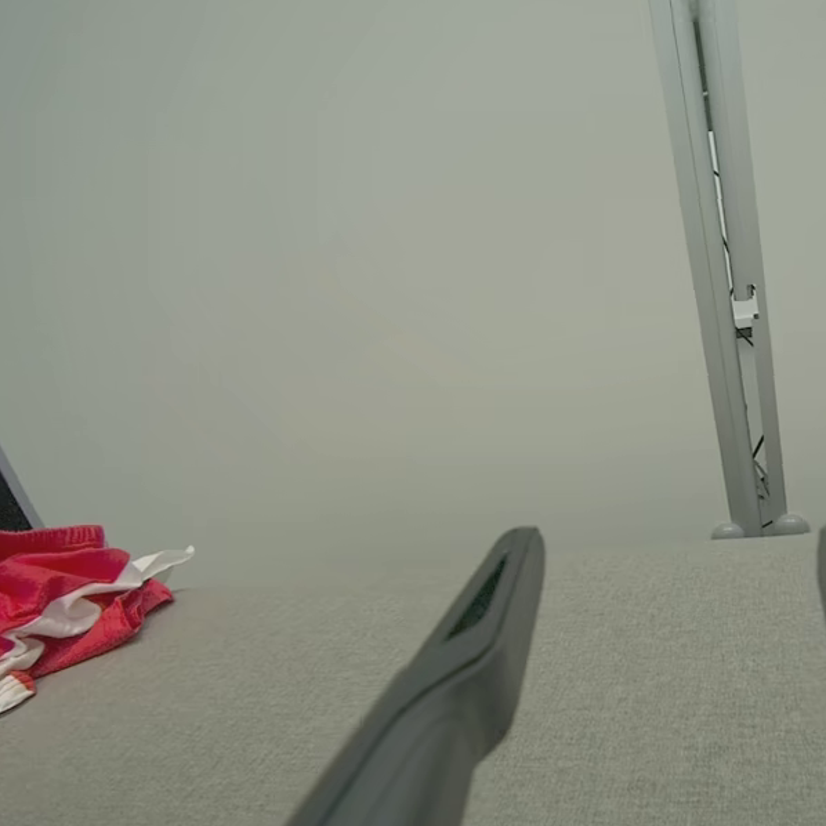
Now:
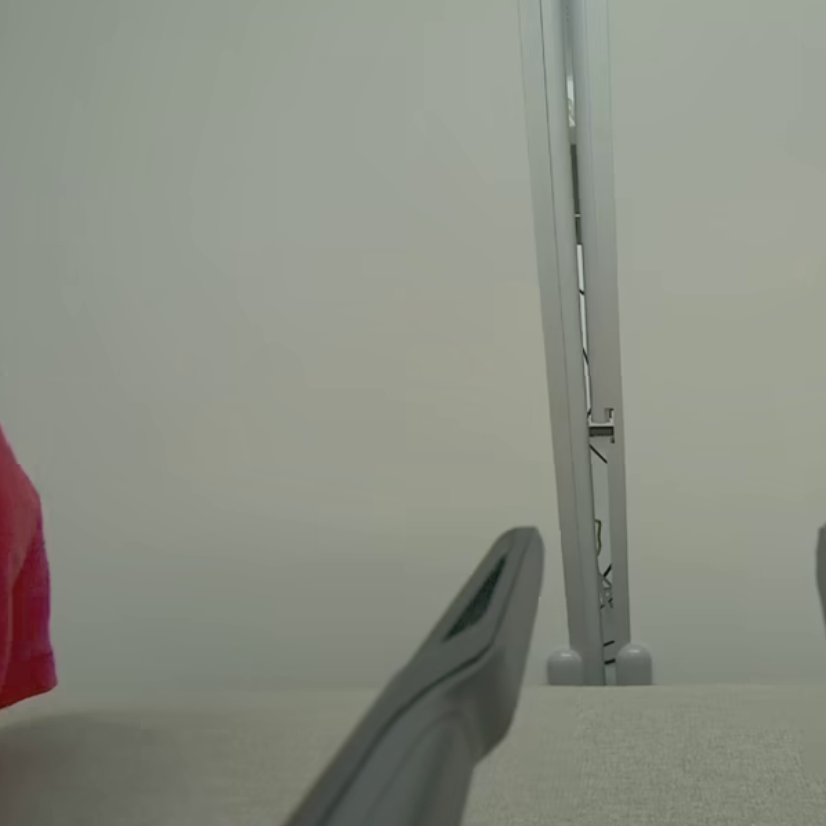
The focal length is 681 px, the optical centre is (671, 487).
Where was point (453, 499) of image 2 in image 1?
[614, 393]
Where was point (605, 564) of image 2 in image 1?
[755, 444]
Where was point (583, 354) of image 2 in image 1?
[722, 242]
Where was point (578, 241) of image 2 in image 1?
[708, 124]
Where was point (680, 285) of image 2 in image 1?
[814, 151]
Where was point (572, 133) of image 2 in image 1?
[694, 5]
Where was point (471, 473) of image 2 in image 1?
[627, 366]
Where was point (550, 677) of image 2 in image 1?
[714, 540]
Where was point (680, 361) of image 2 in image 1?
[819, 230]
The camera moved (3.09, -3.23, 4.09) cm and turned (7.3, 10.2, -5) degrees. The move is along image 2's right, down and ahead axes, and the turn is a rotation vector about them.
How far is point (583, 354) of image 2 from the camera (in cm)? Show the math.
Match in image 1: (722, 242)
Lens distortion: small
Corrected for the turn = (722, 242) rotated by (-7.3, -10.2, 5) degrees = (618, 336)
Shift in x = 618 - 583 = 35 px
Pixels from centre = 618 - 671 = -53 px
Depth = (focal length × move right - pixels from centre × move ahead) / shift = (681 × 3.09 - (-53) × 4.09) / 35 = (2104.29 - (-216.77)) / 35 = 2321.06 / 35 = 66.3 cm
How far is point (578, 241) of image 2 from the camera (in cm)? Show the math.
Match in image 1: (708, 124)
Lens distortion: small
Corrected for the turn = (708, 124) rotated by (-7.3, -10.2, 5) degrees = (614, 227)
Shift in x = 614 - 578 = 36 px
Pixels from centre = 614 - 671 = -57 px
Depth = (focal length × move right - pixels from centre × move ahead) / shift = (681 × 3.09 - (-57) × 4.09) / 36 = (2104.29 - (-233.13)) / 36 = 2337.42 / 36 = 64.9 cm
